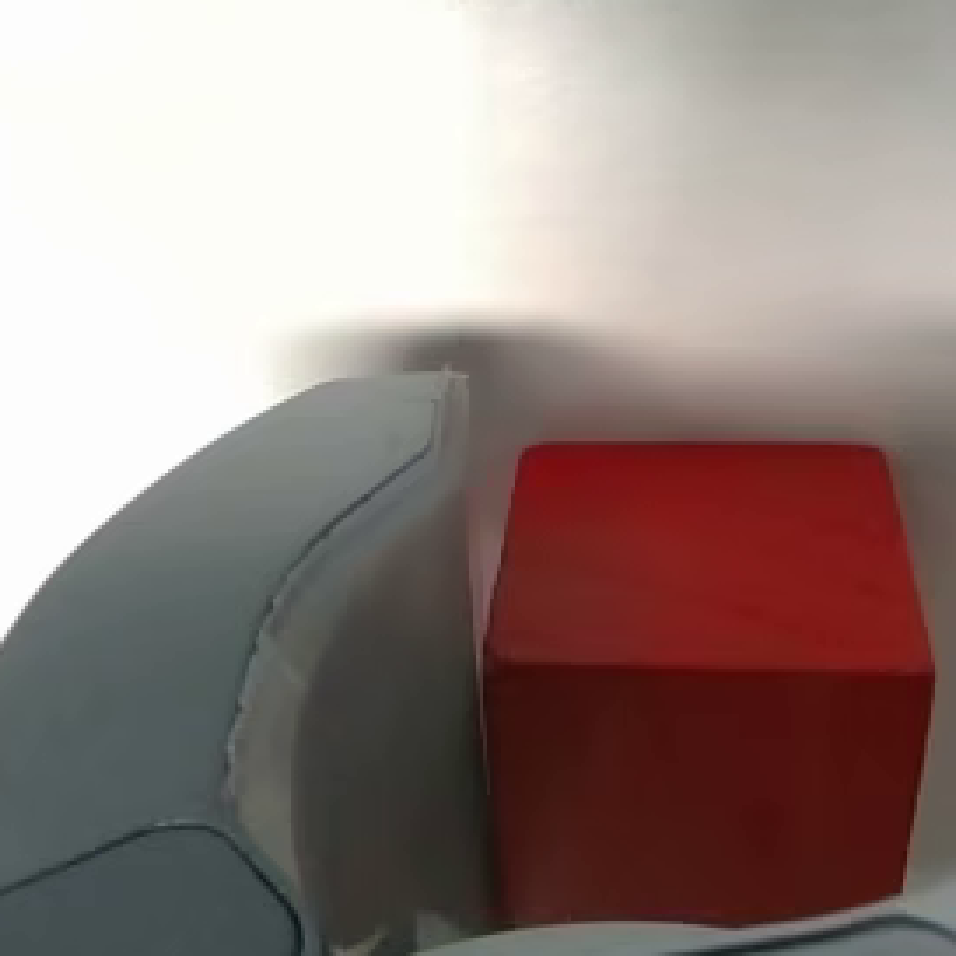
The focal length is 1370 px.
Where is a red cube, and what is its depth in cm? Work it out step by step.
Pixel: (709, 691)
Edges: (485, 682), (933, 682)
Apparent span = 933 - 485 = 448 px
True span: about 3.7 cm
Depth = focal length * true span / apparent span = 1370 * 3.7 / 448 = 11.3 cm
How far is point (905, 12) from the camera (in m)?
0.125
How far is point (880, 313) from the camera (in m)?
0.141
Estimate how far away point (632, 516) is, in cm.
13.6
